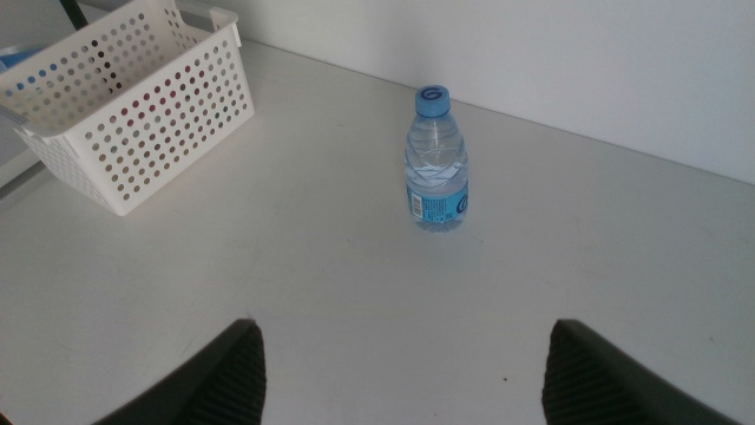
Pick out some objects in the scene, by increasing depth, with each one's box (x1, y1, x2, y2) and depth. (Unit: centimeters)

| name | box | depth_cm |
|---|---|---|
| clear plastic water bottle | [405, 85, 468, 231] | 50.8 |
| white plastic basket | [0, 0, 254, 215] | 57.6 |

